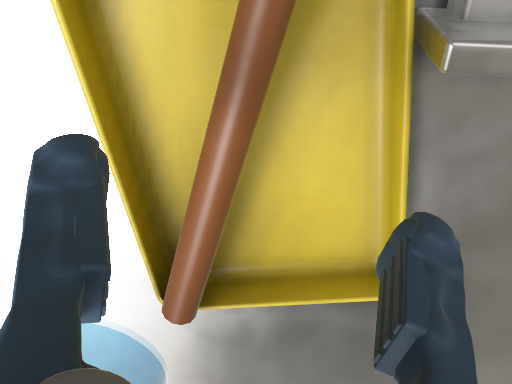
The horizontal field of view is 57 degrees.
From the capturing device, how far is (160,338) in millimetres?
264

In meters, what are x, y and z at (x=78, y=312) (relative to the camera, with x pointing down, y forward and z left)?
(0.020, 0.077, 0.029)

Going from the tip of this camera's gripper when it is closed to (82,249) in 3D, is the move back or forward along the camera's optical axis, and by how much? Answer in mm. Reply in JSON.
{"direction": "back", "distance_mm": 38}

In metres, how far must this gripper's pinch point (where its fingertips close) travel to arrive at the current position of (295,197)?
0.081

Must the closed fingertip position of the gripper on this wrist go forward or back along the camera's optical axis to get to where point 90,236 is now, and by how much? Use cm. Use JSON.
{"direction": "back", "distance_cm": 3.5}

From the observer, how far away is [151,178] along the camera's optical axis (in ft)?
0.658

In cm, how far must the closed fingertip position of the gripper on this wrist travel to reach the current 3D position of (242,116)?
3.6

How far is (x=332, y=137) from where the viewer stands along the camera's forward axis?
0.185 metres

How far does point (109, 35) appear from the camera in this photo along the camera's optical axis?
0.551 feet

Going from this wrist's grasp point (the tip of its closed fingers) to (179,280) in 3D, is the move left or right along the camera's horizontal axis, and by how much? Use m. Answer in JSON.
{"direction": "left", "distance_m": 0.030}

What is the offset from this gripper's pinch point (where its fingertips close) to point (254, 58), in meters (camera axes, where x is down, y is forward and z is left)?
(-0.043, 0.012, 0.000)

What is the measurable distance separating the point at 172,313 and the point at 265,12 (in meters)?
0.132

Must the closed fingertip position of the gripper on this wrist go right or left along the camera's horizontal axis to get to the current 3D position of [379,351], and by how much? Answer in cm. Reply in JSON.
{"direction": "right", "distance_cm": 2.7}

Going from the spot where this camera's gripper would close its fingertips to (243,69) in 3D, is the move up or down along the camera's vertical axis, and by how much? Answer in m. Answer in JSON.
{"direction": "up", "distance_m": 0.040}

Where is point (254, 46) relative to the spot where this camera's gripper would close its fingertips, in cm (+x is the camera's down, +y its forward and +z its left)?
(-4.5, 1.0, 0.0)

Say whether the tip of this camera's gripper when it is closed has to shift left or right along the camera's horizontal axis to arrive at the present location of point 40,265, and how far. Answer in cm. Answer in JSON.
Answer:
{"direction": "left", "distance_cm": 3.6}

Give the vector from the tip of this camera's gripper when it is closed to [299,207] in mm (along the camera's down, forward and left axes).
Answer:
(3, 82, -20)

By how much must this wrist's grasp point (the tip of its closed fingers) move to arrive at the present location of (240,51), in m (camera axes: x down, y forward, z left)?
(-0.045, 0.012, 0.004)
